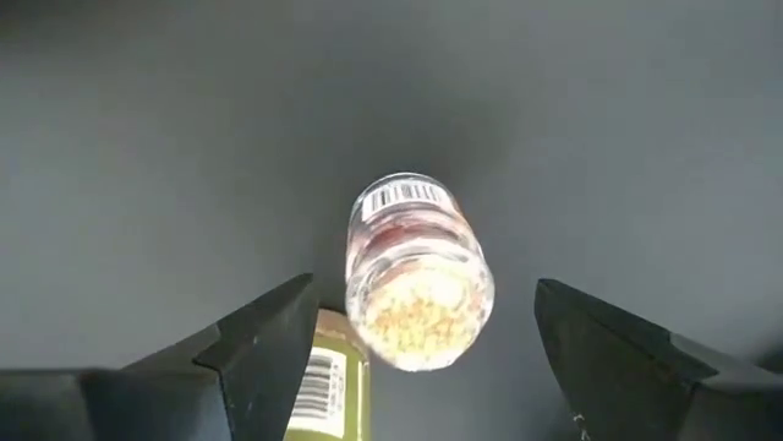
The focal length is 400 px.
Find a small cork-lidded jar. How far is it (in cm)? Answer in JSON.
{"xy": [416, 288], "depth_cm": 9.9}
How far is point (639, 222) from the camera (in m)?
0.159
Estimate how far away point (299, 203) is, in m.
0.147
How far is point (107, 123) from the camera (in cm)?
13.1
